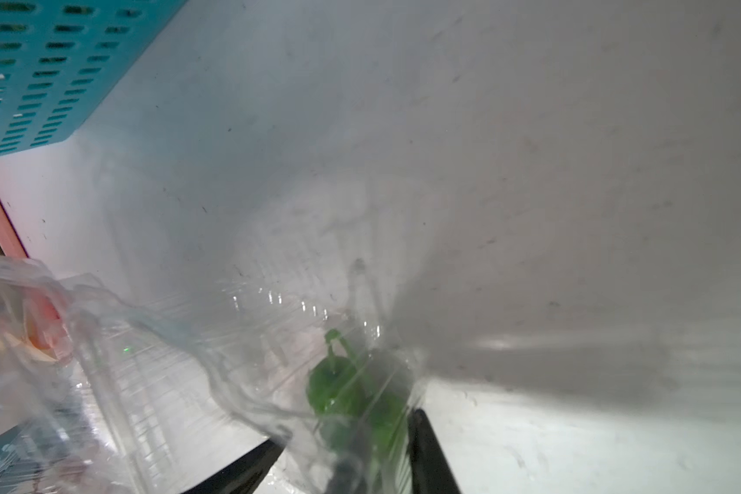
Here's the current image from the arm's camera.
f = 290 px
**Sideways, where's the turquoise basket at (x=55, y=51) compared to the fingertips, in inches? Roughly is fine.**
left by 5 inches

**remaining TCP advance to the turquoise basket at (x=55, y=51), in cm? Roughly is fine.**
6 centimetres

